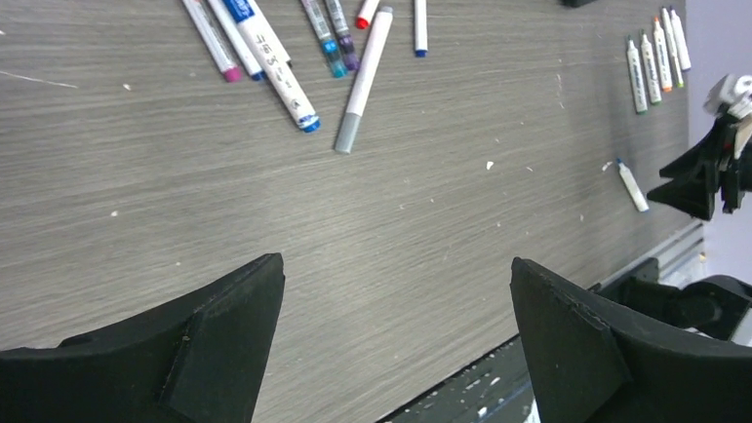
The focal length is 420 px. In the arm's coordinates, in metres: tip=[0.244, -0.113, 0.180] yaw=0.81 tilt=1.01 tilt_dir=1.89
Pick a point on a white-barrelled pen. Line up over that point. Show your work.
White-barrelled pen: at (376, 43)
Going straight down, the gripper lands at: (247, 231)
Error right in the picture ~ 0.094 m
Error up in the picture ~ 0.142 m
Picture right, in the arm's axes = (cos(yaw), sin(yaw)) = (cos(0.81), sin(0.81)) = (0.689, 0.724)
Picture up, in the arm's axes = (-sin(yaw), cos(yaw)) = (-0.724, 0.689)
Move = error right * picture right + error up * picture up = 0.094 * (0.689, 0.724) + 0.142 * (-0.724, 0.689) = (-0.038, 0.166) m
New position = tip + move = (0.244, -0.113) + (-0.038, 0.166) = (0.206, 0.053) m
Distance to move = sqrt((-0.038)**2 + 0.166**2) = 0.170 m
Lined up to begin with (within 0.02 m)? 0.170 >= 0.02, so no
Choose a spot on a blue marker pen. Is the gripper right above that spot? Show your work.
Blue marker pen: at (326, 38)
Going straight down, the gripper lands at: (247, 231)
Error right in the picture ~ 0.052 m
Error up in the picture ~ 0.137 m
Picture right, in the arm's axes = (cos(yaw), sin(yaw)) = (cos(0.81), sin(0.81)) = (0.689, 0.724)
Picture up, in the arm's axes = (-sin(yaw), cos(yaw)) = (-0.724, 0.689)
Move = error right * picture right + error up * picture up = 0.052 * (0.689, 0.724) + 0.137 * (-0.724, 0.689) = (-0.063, 0.132) m
New position = tip + move = (0.244, -0.113) + (-0.063, 0.132) = (0.181, 0.019) m
Distance to move = sqrt((-0.063)**2 + 0.132**2) = 0.146 m
Lined up (within 0.02 m)? 0.146 >= 0.02, so no
